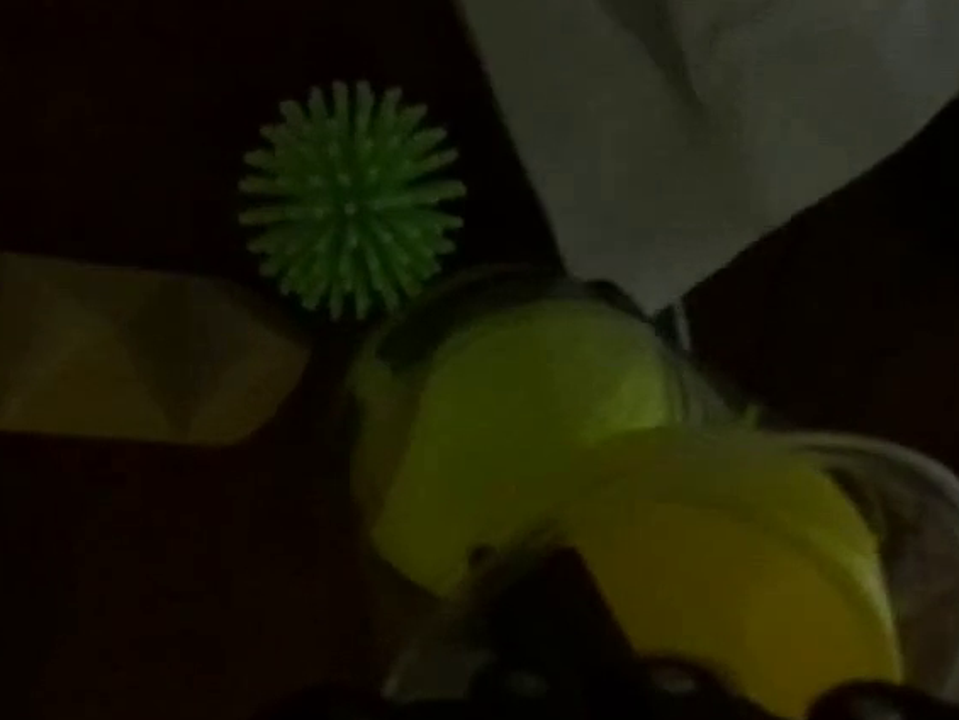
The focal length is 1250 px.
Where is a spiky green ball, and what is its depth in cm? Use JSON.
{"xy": [350, 158], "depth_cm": 21.7}
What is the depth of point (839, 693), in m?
0.12
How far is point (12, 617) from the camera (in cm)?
27.2
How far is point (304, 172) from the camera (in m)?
0.22
